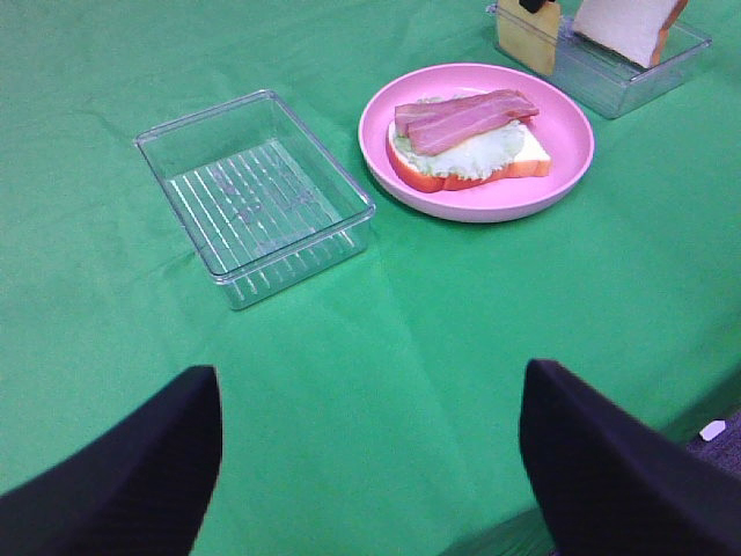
Q1. Check whether the bacon at (435, 126) sits less than 20 cm away from the jaw tips.
A1. No.

